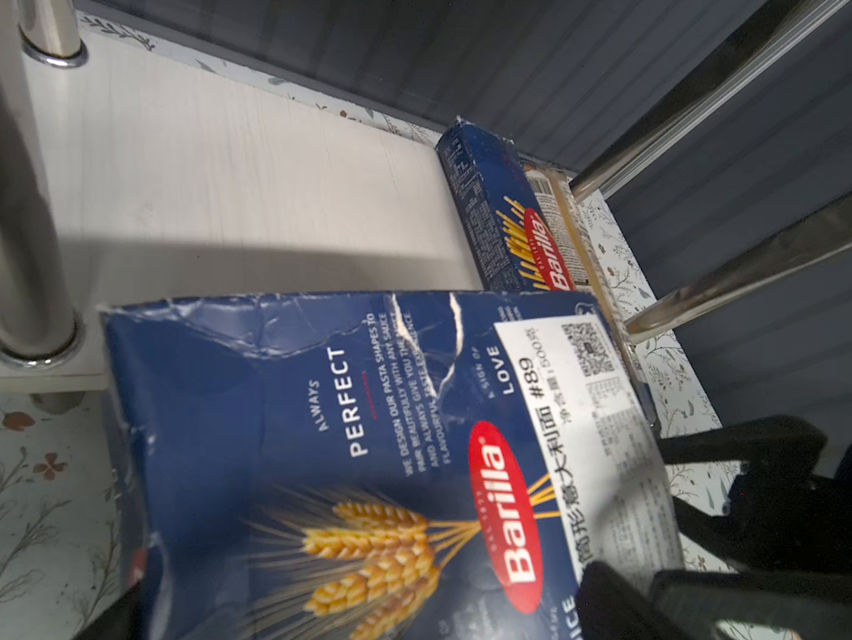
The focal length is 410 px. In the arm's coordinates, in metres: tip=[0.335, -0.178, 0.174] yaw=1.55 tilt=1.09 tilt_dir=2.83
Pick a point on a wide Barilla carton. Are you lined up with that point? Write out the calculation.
Wide Barilla carton: at (388, 460)
Where the gripper would land if it went straight down: (366, 590)
Gap right in the image ≈ 0.004 m
Gap up in the image ≈ 0.029 m
Image right, in the arm's axes = (cos(yaw), sin(yaw)) = (cos(1.55), sin(1.55)) = (0.021, 1.000)
Image up, in the arm's axes = (-sin(yaw), cos(yaw)) = (-1.000, 0.021)
Move = gap right × image right + gap up × image up = 0.004 × (0.021, 1.000) + 0.029 × (-1.000, 0.021) = (-0.029, 0.005) m
New position = tip + move = (0.335, -0.178) + (-0.029, 0.005) = (0.306, -0.173) m
Length of the move = √((-0.029)² + 0.005²) = 0.029 m
Lined up (within 0.02 m)? 0.029 ≥ 0.02, so no
